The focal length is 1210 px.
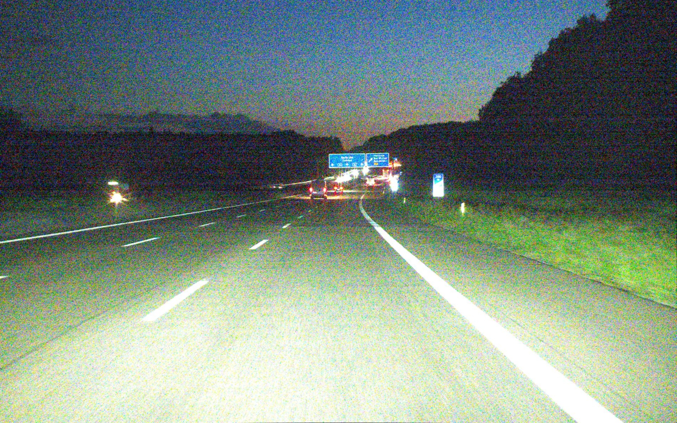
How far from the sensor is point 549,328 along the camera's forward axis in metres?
14.1

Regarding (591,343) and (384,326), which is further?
(384,326)

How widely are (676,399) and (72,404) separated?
4.55 m

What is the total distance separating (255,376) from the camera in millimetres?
10211

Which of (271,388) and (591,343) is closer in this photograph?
(271,388)

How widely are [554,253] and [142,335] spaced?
1777 centimetres

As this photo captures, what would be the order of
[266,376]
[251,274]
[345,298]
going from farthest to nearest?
[251,274]
[345,298]
[266,376]

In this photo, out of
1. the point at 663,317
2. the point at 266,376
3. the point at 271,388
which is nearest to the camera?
the point at 271,388

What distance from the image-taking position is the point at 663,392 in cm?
956

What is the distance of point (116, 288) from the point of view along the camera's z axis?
1927 cm

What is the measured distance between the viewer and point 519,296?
18.6 meters

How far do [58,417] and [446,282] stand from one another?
13527 mm

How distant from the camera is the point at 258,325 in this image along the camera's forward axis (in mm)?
14138

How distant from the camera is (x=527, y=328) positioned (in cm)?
1402

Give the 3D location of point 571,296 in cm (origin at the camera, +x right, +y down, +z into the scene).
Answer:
(362, 137, 1859)

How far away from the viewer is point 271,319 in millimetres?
14810

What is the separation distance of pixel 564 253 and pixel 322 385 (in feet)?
64.1

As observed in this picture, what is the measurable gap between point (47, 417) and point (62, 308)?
7.74 meters

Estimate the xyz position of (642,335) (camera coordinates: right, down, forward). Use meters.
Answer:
(3.44, 1.43, 13.55)

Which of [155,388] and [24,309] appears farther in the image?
[24,309]

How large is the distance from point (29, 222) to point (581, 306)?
27.0 metres

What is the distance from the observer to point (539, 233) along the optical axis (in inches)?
1351

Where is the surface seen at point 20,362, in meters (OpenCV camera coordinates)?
(-2.82, 1.38, 10.81)
